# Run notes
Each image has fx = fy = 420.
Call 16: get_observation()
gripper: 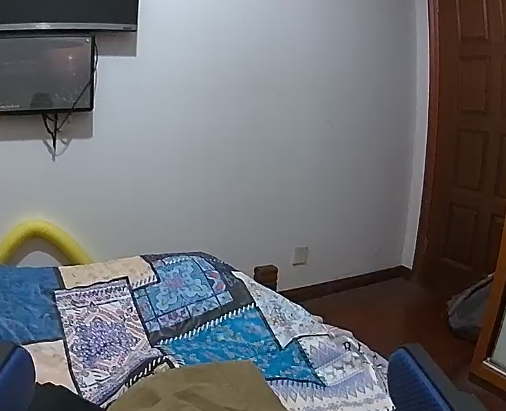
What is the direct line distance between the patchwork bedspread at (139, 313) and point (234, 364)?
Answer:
roughly 0.31 metres
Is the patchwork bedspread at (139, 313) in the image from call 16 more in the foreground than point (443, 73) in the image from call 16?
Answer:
yes
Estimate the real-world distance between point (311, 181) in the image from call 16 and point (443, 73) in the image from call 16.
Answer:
Somewhere around 1.07 metres.
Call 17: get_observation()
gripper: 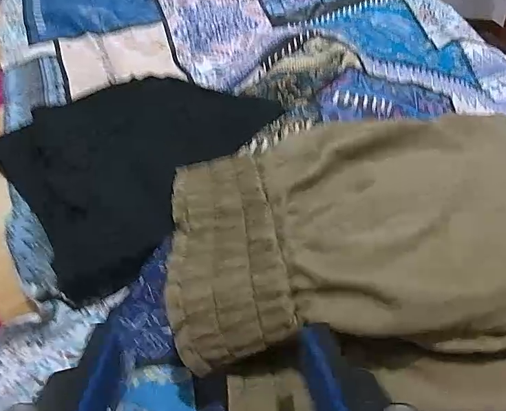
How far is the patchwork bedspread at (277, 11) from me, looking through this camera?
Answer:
Maybe 0.64 metres.
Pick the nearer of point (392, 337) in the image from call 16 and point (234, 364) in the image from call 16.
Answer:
Point (234, 364) in the image from call 16 sits closer.
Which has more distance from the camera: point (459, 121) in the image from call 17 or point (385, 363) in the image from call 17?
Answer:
The farther one is point (459, 121) in the image from call 17.
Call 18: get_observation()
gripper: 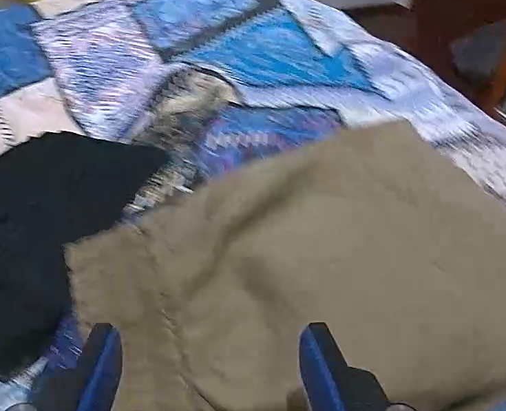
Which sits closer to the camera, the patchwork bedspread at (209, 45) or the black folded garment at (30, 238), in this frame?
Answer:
The black folded garment, I think.
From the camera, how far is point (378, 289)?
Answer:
Somewhere near 0.20 metres.
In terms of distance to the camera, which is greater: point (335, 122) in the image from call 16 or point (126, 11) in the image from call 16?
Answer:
point (335, 122) in the image from call 16
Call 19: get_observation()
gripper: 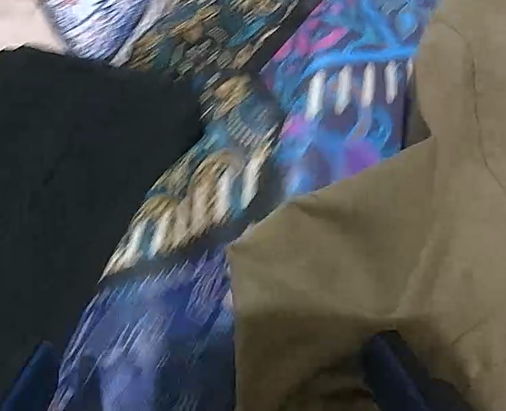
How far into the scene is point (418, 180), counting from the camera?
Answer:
0.11 metres.
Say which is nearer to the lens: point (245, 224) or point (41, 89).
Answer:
Looks like point (245, 224).
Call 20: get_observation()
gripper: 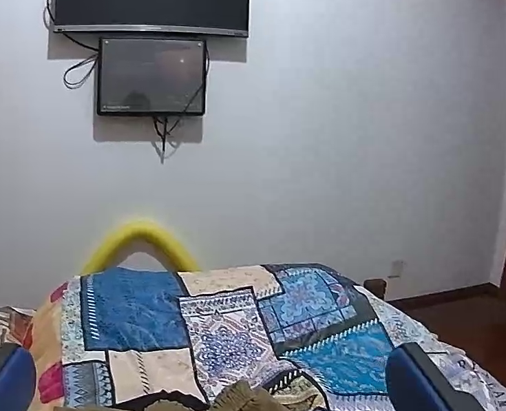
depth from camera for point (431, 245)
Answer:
Roughly 2.16 metres from the viewpoint.
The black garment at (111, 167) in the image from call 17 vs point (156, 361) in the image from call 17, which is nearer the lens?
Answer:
It looks like point (156, 361) in the image from call 17 is nearer.
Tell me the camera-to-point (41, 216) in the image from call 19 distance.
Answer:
About 0.21 metres from the camera.
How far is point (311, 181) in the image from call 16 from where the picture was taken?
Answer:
Close to 2.12 metres.
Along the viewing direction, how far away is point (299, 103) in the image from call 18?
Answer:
About 0.45 metres from the camera.
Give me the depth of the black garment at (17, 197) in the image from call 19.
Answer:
0.22 metres or so.
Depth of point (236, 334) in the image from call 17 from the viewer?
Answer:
Maybe 0.15 metres.
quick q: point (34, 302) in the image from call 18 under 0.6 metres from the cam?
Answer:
yes
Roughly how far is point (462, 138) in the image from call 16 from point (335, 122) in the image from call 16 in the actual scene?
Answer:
About 0.77 metres.
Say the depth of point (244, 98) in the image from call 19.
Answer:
The depth is 0.15 metres.
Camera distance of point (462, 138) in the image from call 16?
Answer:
It's 2.16 metres away.
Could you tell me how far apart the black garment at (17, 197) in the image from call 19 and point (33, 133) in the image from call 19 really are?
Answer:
Close to 0.04 metres.
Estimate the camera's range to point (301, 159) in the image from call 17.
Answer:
Estimated at 0.23 metres.
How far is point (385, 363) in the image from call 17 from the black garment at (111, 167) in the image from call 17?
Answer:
They're about 0.32 metres apart.
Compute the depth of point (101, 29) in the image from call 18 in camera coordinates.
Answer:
Its depth is about 0.63 metres.
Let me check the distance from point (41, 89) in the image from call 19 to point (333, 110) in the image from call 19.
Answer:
Best guess: 0.21 metres.
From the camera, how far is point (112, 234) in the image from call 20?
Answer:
Its depth is about 1.57 metres.
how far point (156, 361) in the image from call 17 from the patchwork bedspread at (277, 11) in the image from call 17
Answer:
~0.60 metres
